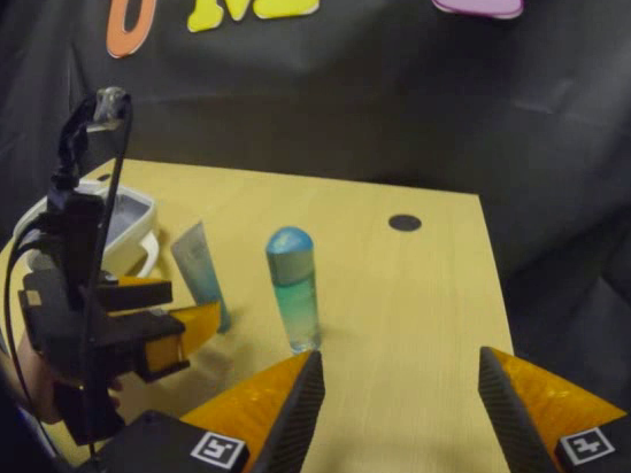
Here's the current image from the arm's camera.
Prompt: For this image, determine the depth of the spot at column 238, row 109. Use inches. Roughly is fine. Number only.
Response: 31

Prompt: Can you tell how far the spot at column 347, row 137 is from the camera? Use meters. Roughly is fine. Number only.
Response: 0.74

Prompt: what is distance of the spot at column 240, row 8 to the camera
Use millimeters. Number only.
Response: 643

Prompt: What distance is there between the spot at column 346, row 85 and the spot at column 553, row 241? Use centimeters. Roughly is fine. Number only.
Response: 60

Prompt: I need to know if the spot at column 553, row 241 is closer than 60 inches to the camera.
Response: yes

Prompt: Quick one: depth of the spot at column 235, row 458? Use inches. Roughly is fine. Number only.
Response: 3

